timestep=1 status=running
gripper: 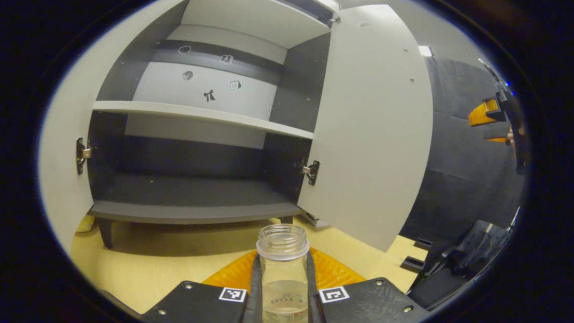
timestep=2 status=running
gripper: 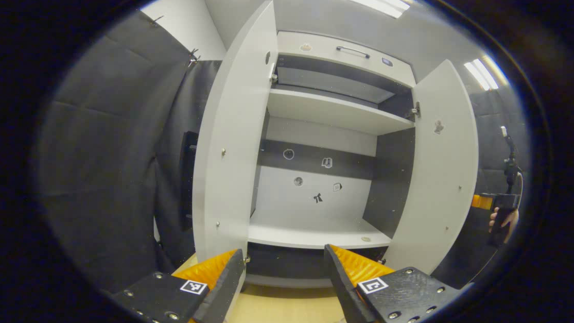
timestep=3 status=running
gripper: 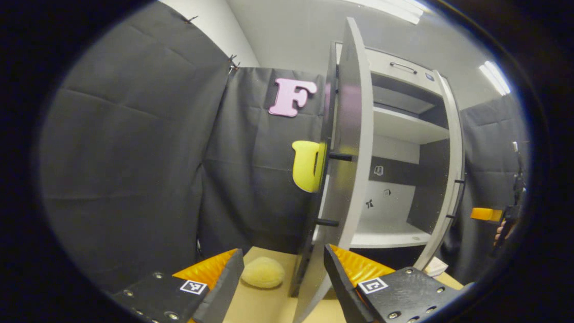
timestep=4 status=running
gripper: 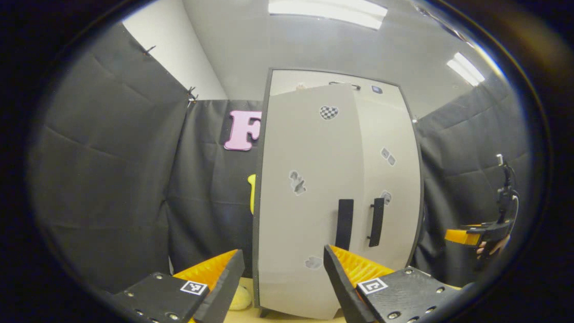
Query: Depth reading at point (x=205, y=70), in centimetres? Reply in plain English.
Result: I'd estimate 184.0cm.
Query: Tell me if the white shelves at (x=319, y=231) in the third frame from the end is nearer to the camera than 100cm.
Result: Yes
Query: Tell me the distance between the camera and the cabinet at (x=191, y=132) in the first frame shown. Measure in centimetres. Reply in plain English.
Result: That's 44.2cm.
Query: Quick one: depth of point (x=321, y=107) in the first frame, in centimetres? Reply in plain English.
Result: I'd say 38.9cm.
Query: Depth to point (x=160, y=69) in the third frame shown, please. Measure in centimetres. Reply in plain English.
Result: The depth is 46.0cm.
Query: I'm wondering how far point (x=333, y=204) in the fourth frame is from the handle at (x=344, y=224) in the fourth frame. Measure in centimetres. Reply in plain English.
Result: ~6.2cm
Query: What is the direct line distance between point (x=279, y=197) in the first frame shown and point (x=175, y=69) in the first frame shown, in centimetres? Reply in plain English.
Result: It comes to 57.3cm.
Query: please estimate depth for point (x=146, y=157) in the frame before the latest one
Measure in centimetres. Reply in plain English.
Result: 49.5cm from the camera.
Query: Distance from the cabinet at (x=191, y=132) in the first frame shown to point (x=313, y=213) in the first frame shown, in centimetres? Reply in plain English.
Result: ~43.8cm
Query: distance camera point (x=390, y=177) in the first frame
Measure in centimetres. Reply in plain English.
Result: Somewhere near 24.2cm.
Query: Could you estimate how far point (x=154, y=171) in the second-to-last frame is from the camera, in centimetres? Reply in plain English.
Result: 54.8cm from the camera.
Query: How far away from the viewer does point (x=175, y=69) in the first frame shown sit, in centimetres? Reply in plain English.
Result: 36.2cm or so.
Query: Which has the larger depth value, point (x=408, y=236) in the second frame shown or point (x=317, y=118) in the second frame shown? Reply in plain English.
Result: I'd go with point (x=317, y=118) in the second frame shown.
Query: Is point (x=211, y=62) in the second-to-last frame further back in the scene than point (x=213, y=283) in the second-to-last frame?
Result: Yes
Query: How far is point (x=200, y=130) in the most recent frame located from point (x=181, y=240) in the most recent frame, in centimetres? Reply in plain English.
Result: I'd say 83.9cm.
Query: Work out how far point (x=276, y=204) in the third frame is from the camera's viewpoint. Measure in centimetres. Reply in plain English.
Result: About 89.6cm from the camera.
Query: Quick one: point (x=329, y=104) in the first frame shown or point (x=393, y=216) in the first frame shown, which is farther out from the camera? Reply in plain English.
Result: Point (x=329, y=104) in the first frame shown lies farther out.
